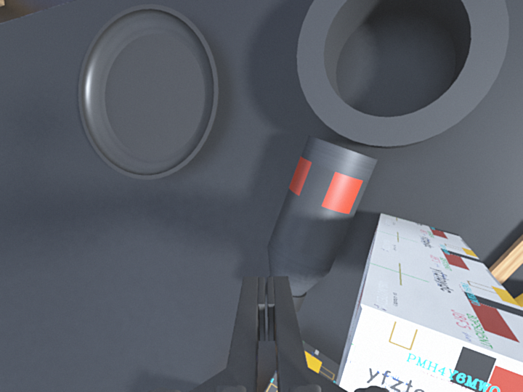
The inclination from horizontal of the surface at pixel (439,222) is 0 deg.
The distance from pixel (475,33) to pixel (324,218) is 12.6 cm.
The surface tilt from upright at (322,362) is 0 deg.
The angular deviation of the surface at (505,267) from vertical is 90 deg.
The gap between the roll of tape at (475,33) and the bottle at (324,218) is 0.6 cm.
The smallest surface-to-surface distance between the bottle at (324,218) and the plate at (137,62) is 7.8 cm.
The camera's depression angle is 69 deg.
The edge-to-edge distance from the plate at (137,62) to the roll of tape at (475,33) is 7.1 cm.
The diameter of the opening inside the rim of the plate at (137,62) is 13.6 cm.
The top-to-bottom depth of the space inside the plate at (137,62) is 1.3 cm.
